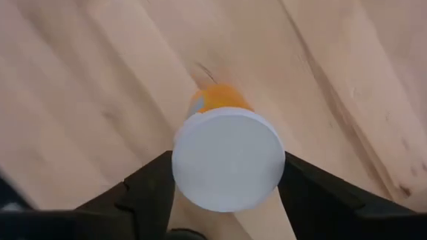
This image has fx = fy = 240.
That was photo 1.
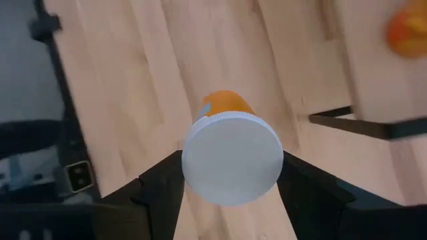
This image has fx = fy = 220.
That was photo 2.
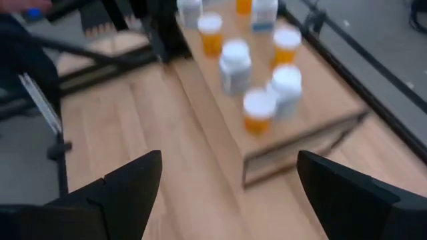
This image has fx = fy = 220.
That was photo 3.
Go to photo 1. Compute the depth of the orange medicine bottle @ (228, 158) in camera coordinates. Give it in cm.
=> 9.3 centimetres
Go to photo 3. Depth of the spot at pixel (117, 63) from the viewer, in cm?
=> 60.1 centimetres
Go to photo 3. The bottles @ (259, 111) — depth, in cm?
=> 29.5 centimetres
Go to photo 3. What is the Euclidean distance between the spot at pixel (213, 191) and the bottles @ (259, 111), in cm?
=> 23.8 centimetres
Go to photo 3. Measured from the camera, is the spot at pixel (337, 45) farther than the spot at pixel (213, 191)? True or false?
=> True
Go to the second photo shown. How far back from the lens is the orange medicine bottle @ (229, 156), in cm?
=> 9.3 centimetres
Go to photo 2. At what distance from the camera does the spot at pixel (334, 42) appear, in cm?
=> 29.2 centimetres
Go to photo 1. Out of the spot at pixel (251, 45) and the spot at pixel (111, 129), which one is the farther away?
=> The spot at pixel (111, 129)
